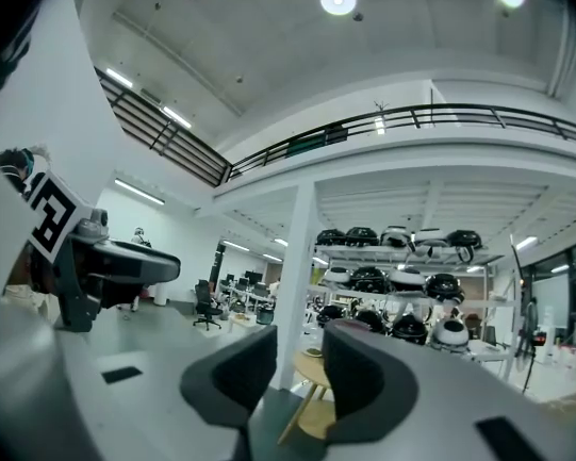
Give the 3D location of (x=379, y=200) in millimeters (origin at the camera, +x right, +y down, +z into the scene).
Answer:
(1440, -496, 2307)

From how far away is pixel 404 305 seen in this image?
981 mm

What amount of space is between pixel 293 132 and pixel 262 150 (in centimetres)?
128.0

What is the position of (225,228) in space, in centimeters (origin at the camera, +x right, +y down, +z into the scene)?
(-204.1, -8.5, 510.1)

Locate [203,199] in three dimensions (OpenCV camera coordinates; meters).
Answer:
(-1.882, -0.707, 3.419)

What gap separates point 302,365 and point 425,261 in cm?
167.0

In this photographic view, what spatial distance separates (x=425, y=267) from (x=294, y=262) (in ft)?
5.051

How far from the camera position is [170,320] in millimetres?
2437

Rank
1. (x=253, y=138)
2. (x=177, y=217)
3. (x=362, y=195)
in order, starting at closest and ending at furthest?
(x=362, y=195) → (x=177, y=217) → (x=253, y=138)

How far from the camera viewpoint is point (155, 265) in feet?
0.486

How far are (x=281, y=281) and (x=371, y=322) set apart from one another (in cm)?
96.8

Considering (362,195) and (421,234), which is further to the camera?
(362,195)

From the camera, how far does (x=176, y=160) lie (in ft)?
9.802

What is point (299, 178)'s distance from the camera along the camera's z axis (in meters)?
2.060

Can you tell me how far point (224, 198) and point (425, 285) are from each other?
11.215ft

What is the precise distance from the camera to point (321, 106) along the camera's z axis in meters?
3.140

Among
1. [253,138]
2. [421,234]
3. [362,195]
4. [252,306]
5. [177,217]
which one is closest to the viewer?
[421,234]

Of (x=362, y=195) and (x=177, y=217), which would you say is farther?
(x=177, y=217)

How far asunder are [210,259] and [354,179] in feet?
14.262

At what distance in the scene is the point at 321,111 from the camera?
323.3 centimetres

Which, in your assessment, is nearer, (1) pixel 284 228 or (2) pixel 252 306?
(1) pixel 284 228

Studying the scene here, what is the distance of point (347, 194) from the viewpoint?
7.875 ft

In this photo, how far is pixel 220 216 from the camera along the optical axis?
400.1 cm
